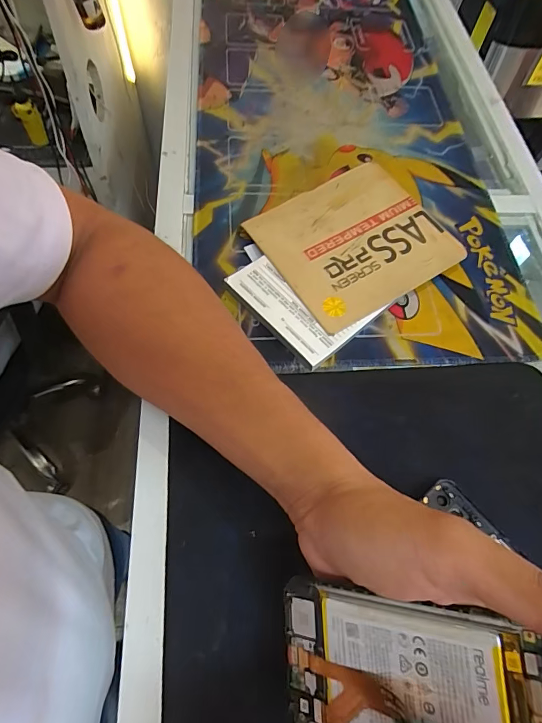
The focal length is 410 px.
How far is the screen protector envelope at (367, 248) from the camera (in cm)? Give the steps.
Edges: (287, 285), (420, 204)
Real span: about 13.9 cm
Span in pixels = sqrt((420 - 287)^2 + (285 - 204)^2) = 156 px
Depth = focal length * real span / span in pixels = 410 * 13.9 / 156 = 36.5 cm
